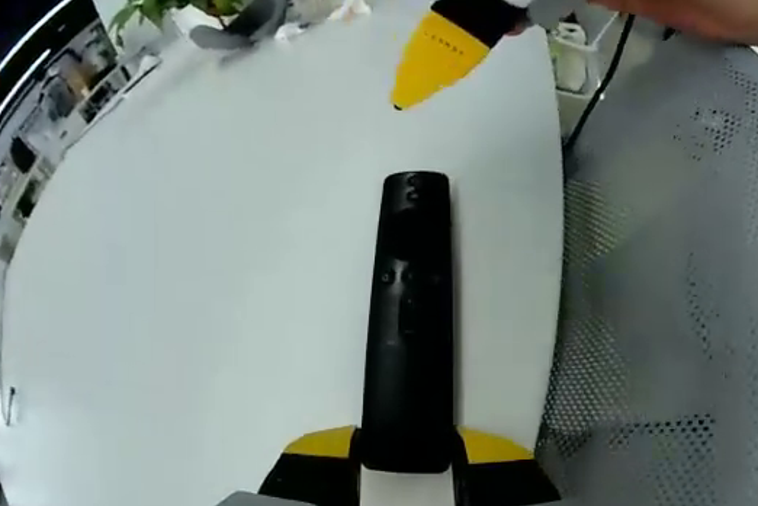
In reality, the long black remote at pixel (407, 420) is 3.3 cm wide.
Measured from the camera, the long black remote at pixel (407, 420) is 10.4 cm away.
